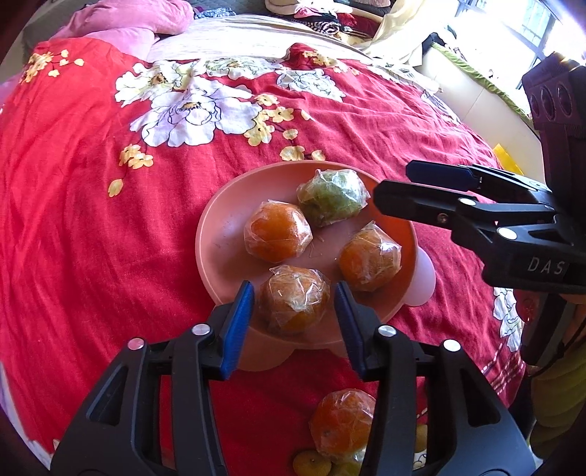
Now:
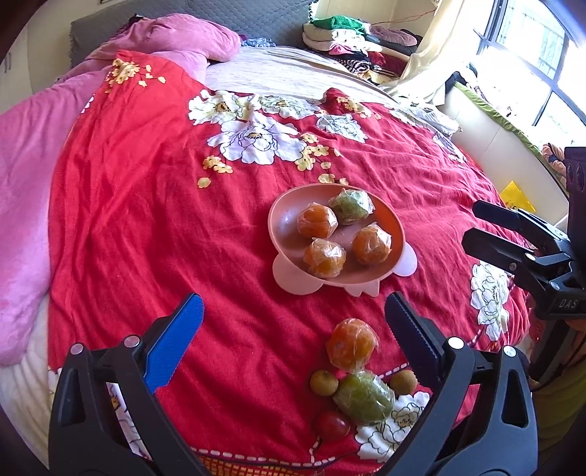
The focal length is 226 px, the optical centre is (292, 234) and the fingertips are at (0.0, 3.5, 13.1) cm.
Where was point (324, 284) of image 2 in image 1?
[296, 349]
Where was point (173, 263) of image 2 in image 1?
[86, 322]
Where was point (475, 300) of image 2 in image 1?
[498, 308]
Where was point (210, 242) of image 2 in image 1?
[119, 288]
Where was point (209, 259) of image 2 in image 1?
[122, 316]
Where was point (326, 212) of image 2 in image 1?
[290, 219]
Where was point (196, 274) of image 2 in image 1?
[112, 338]
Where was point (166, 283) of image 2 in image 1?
[84, 350]
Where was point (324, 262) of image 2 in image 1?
[292, 320]
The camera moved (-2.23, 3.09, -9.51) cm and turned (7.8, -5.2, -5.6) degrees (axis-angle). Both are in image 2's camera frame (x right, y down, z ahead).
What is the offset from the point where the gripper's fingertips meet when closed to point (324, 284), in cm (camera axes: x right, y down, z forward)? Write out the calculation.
Same point in image 1: (296, 349)
Lens distortion: small
With the camera's turn undone = (296, 349) rotated by (-7.8, 5.2, 5.6) degrees = (304, 392)
Disparity in y = 392 - 284 = 108 px
Pixels from centre = 392 - 234 = 158 px
Depth = (focal length * move down - pixels from centre * move ahead) / disparity = (226 * 3.09 - 158 * (-9.51)) / 108 = (698.34 - (-1502.58)) / 108 = 2200.92 / 108 = 20.4 cm
Right of the camera = (x - centre x) * depth / focal length = (324 - 292) * 20.4 / 226 = 2.9 cm
Down from the camera = (y - centre y) * depth / focal length = (284 - 234) * 20.4 / 226 = 4.5 cm
Offset = (right, down, depth) - fingertips = (2.9, 4.5, 20.4) - (0.0, 3.5, 13.1) = (2.9, 1.0, 7.3) cm
Would closing now pinch that exact spot? no
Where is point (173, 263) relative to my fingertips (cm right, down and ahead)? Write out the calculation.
Same point in image 1: (86, 322)
Lens distortion: too large to triangulate
Estimated depth: about 19.4 cm
Right of the camera: about -11.4 cm
Down from the camera: about 2.8 cm
Offset = (right, down, depth) - fingertips = (-11.4, 2.8, 19.4) - (0.0, 3.5, 13.1) = (-11.4, -0.7, 6.3) cm
Would closing now pinch that exact spot? no
